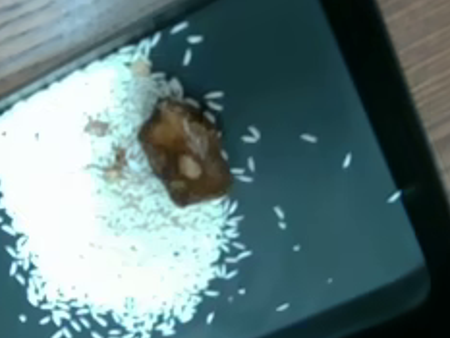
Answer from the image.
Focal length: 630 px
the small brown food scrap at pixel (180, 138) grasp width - 28 mm.
